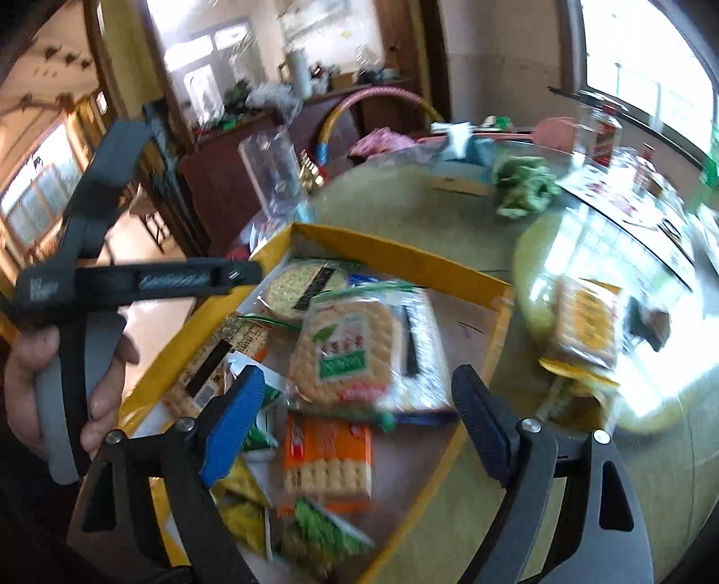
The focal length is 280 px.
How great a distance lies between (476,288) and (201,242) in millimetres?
1274

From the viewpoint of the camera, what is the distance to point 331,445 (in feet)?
0.502

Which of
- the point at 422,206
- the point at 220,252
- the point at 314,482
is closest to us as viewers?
the point at 314,482

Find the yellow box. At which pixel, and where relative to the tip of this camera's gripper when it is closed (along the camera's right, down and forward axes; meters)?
(396, 256), offset (0.033, -0.071, 0.109)

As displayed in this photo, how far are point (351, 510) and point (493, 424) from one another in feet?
0.353

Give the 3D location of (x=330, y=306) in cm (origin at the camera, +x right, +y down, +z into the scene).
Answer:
(-1.8, 0.7, 19.4)

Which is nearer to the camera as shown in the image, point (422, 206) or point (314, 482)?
point (314, 482)

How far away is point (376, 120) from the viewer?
1217 millimetres

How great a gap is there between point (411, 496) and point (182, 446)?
131 mm

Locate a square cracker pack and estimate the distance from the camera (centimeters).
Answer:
(346, 355), 16.4 centimeters

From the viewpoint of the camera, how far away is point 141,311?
1.564 metres

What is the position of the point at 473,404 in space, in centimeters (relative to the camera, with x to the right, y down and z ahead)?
(4.1, 3.8, 8.6)

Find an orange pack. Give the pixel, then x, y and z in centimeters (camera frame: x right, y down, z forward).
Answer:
(328,463), at (-1.7, 10.1, 14.6)

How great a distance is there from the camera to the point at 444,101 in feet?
4.396

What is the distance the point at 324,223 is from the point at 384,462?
300 millimetres

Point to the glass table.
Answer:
[450,225]

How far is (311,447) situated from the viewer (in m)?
0.153

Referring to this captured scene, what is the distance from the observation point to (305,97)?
1002 millimetres

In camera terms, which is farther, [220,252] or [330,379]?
[220,252]

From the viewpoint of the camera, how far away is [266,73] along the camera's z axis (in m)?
0.930

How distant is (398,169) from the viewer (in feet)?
1.412
